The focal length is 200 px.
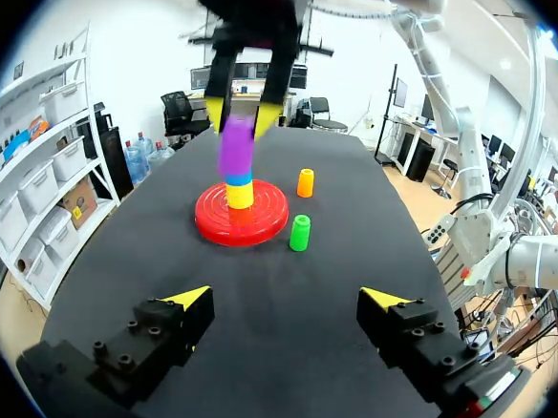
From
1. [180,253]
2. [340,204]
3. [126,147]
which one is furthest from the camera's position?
[126,147]

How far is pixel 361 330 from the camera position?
19.9 cm

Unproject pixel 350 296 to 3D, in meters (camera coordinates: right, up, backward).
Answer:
(0.096, -0.118, -0.242)

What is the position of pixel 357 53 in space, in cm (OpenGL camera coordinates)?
(125.4, 256.0, -237.5)

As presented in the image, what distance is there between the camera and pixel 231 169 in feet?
0.665

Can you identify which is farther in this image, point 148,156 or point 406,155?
point 406,155

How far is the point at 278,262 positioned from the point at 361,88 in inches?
137.83

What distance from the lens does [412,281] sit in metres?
0.257

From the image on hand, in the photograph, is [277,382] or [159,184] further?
[159,184]

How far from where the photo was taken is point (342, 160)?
0.592 meters

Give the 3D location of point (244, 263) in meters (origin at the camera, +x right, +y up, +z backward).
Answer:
(-0.050, -0.079, -0.279)

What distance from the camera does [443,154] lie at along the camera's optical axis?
2.816 meters

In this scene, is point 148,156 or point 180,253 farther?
point 148,156

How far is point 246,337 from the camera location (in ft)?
0.631

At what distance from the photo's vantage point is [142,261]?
0.853ft

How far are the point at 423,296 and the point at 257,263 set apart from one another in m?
0.267

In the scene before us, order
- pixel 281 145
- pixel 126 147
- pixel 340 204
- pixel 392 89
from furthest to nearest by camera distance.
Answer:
pixel 392 89 → pixel 126 147 → pixel 281 145 → pixel 340 204

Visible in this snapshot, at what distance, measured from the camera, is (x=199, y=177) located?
0.473 m

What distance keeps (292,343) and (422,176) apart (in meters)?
3.122

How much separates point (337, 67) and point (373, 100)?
2.717ft

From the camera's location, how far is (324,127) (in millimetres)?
2044

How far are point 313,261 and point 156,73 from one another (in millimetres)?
2976
